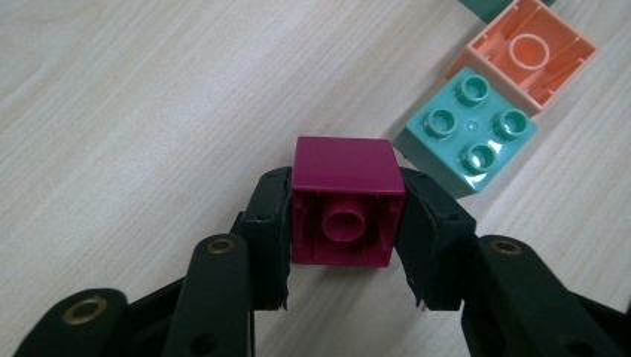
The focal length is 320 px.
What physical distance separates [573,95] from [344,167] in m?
0.11

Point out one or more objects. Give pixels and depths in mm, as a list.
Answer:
- table (148,97): 126 mm
- teal brick (468,130): 104 mm
- orange brick (532,52): 108 mm

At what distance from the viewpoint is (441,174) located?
0.359 feet

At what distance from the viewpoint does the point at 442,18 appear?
0.441ft

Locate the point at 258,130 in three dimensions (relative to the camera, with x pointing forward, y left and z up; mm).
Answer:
(124, 22, 19)

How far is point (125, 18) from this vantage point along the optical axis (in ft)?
0.43

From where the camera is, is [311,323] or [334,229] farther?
[311,323]

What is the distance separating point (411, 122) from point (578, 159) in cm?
7.3

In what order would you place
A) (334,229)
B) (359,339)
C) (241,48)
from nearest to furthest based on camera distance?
(334,229) < (359,339) < (241,48)

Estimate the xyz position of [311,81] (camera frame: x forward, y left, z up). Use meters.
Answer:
(0.128, 0.001, 0.039)

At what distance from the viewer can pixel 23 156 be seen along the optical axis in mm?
121

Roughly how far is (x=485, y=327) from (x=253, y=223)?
0.179ft

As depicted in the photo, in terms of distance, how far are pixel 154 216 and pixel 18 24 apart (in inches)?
3.94

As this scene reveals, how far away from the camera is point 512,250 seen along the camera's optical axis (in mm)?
68

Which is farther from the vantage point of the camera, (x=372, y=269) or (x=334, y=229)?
(x=372, y=269)

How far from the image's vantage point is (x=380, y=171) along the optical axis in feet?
0.28

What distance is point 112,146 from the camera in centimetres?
12.2

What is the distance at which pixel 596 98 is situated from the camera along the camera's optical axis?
12.8 cm
